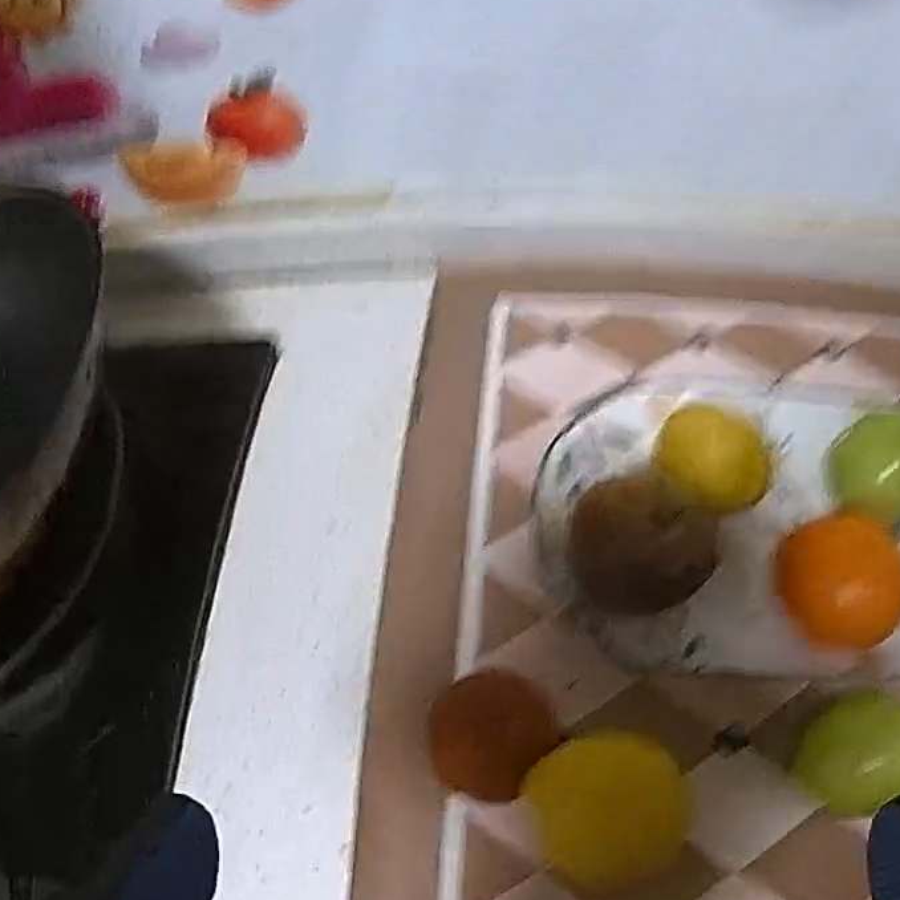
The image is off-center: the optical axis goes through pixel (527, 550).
position of the lemon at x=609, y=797 wrt camera, x right, y down, z forward, units centimeters?
Answer: 2.6, 8.5, 28.7
Determine the vector, in centimeters, from the camera's origin to the green apple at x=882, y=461, with components along x right, y down, z forward.
Answer: 16.3, -4.8, 36.0
